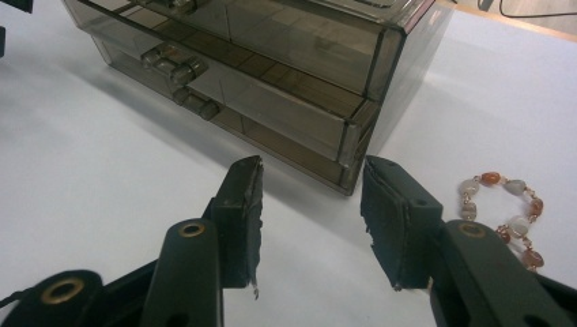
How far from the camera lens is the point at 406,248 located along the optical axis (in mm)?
73

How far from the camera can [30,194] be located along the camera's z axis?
0.179 metres

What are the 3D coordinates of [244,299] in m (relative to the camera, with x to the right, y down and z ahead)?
(-0.021, 0.066, 0.144)

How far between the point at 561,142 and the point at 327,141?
0.175 metres

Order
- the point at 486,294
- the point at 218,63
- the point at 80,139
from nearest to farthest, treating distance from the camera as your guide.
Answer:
the point at 486,294, the point at 218,63, the point at 80,139

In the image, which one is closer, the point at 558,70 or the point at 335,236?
the point at 335,236

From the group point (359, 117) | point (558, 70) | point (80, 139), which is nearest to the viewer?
point (359, 117)

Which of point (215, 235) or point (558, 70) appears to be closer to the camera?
point (215, 235)

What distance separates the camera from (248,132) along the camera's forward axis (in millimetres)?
195

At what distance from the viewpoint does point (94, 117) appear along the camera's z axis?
0.218m

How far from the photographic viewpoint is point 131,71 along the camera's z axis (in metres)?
0.236

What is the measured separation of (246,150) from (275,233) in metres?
0.062

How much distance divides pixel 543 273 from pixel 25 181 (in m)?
0.299

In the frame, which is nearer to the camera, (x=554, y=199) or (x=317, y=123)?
(x=317, y=123)

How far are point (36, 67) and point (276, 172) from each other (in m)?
0.238

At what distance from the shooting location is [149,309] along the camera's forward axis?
48mm

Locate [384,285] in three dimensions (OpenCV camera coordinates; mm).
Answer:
(48, 61, 146)

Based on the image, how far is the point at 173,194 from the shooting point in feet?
0.586

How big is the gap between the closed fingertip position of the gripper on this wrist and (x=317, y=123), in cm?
3.6

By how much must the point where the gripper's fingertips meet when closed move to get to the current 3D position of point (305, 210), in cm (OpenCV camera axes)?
(0.1, 2.1, 5.9)

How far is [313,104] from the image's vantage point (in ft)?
0.448

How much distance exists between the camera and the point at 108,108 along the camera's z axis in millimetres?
223

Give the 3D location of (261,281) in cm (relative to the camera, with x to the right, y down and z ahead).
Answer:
(-1.3, 6.0, 14.9)

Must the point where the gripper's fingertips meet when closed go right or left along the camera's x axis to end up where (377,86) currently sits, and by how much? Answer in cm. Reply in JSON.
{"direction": "right", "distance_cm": 2.6}

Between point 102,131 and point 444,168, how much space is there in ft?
0.767

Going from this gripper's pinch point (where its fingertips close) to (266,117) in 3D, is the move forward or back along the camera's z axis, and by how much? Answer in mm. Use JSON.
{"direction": "forward", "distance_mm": 43}

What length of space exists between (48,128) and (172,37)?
12.6cm
